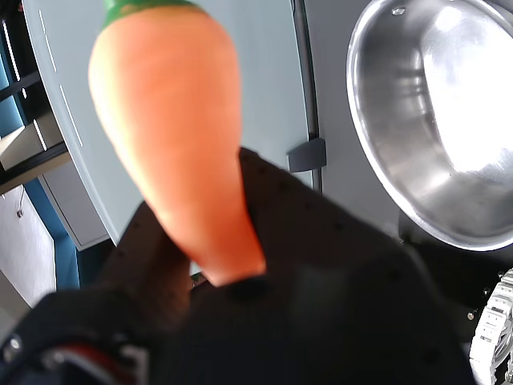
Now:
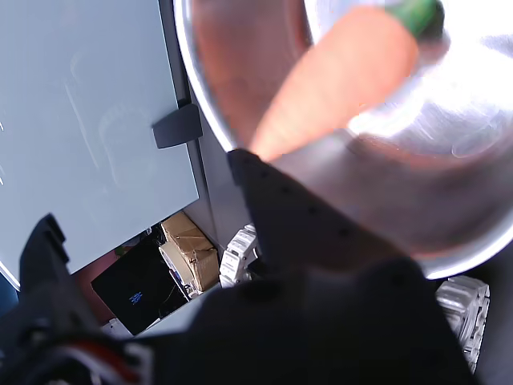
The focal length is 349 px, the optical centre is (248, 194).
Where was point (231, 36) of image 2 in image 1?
[381, 92]
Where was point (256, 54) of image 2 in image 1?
[396, 106]
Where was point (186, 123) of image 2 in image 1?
[313, 153]
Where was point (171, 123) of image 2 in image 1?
[301, 152]
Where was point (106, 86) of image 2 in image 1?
[253, 114]
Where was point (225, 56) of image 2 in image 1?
[378, 106]
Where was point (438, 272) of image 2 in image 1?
[509, 243]
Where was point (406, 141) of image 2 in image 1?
[489, 172]
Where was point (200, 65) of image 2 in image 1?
[363, 111]
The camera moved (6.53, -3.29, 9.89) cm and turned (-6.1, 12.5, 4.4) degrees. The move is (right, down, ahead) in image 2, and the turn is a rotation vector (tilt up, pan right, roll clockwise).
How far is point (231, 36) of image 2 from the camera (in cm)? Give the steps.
Same point in image 1: (381, 92)
Lens distortion: too large to triangulate
Estimated depth: about 21.7 cm
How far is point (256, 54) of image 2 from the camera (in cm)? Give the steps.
Same point in image 1: (396, 106)
Lens distortion: too large to triangulate
Estimated depth: about 23.0 cm
